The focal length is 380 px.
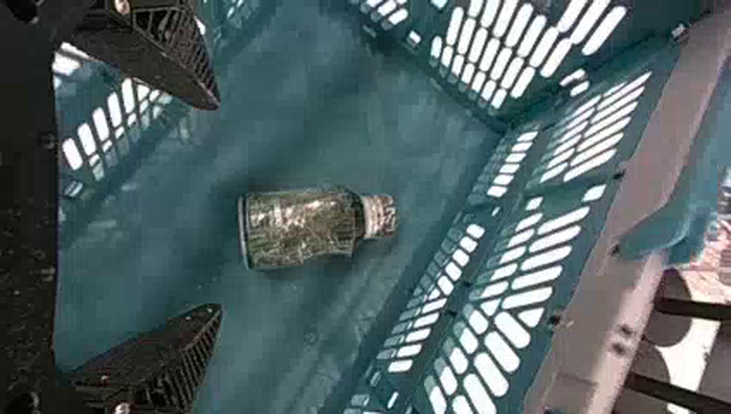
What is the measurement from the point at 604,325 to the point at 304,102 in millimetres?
310

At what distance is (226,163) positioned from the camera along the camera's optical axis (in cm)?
34.5

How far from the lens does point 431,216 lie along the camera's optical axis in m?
0.394

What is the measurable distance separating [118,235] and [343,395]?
0.802 feet

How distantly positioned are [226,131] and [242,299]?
0.506 feet

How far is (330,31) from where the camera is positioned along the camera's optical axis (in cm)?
38.9

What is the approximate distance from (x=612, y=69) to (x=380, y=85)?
0.688 ft

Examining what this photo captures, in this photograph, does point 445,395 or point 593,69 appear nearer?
point 445,395

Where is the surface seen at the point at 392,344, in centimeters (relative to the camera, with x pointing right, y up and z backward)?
(1.9, -12.4, -33.3)

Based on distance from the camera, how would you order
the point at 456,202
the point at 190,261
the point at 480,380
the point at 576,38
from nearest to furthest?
the point at 480,380, the point at 576,38, the point at 190,261, the point at 456,202

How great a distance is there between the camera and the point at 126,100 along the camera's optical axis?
11.97 inches

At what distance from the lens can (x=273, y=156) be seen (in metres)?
0.357

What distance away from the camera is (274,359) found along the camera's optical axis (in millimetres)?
336

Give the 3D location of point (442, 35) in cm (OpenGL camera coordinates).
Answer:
(6.8, 16.3, -35.7)

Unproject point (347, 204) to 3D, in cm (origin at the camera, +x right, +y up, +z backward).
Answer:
(-2.0, 0.1, -32.1)

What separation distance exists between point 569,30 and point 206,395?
41.9 centimetres

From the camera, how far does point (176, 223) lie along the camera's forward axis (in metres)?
0.328

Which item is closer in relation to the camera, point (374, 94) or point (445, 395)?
point (445, 395)

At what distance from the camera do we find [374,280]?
1.213ft

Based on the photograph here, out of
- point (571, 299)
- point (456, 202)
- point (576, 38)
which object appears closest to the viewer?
point (571, 299)

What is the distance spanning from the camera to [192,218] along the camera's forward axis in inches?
13.07

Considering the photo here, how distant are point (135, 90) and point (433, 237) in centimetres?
30.3

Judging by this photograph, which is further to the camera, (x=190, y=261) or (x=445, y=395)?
(x=190, y=261)
